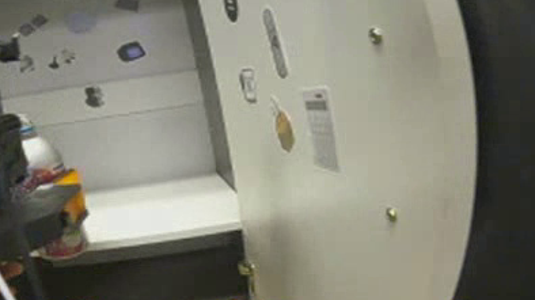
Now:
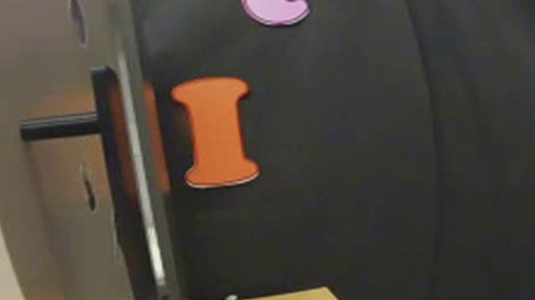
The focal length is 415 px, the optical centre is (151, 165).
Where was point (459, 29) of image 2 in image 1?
out of view
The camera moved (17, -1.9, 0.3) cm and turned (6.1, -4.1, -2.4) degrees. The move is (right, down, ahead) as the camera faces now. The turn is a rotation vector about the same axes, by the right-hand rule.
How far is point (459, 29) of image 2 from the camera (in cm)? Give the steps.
Same point in image 1: out of view, so can't triangulate
Depth by eye ≈ 76.6 cm
